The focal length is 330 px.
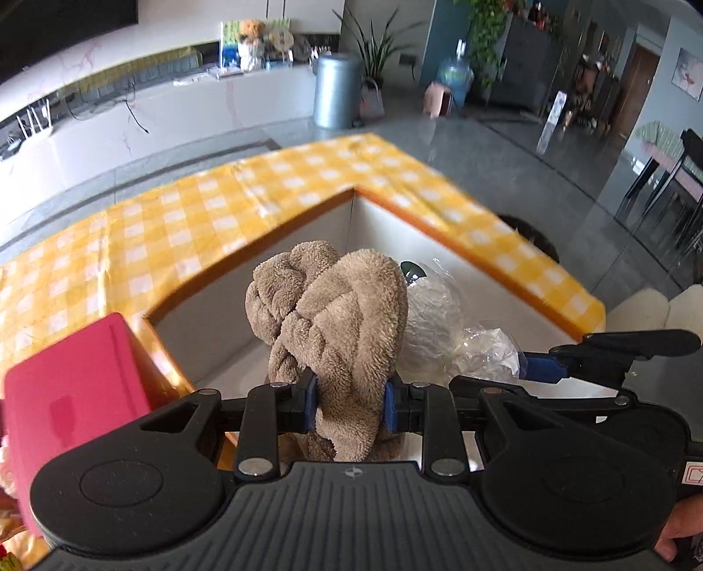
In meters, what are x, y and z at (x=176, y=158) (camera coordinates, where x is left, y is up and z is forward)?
(0.780, 0.597, 1.214)

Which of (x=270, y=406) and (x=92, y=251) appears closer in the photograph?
(x=270, y=406)

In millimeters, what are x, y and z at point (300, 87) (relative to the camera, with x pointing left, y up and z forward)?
(273, 1063, 1438)

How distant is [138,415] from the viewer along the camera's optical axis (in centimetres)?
11.6

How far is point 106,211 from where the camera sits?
366mm

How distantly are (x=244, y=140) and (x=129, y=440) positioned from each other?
1.566 m

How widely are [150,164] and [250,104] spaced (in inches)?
21.96

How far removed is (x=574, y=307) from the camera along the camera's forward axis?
355 mm

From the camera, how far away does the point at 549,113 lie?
2.595m

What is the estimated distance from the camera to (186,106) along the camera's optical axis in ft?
3.833

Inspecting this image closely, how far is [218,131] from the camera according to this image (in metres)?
1.355

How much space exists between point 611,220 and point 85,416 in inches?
86.48

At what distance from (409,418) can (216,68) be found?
183.3cm

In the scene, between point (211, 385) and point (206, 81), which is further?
point (206, 81)

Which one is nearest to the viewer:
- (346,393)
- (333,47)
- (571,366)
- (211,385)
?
(346,393)

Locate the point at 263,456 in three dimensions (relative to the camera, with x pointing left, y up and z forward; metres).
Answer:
(0.019, -0.035, 0.063)

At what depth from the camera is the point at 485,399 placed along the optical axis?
0.288 feet

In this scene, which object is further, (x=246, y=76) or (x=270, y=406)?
(x=246, y=76)

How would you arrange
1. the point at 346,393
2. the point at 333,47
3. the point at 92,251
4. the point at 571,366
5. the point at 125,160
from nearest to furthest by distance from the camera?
the point at 346,393
the point at 571,366
the point at 92,251
the point at 125,160
the point at 333,47

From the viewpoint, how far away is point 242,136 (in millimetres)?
1381

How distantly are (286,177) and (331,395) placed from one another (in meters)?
0.398

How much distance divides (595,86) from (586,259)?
12.019ft

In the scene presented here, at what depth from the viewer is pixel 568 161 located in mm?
1909
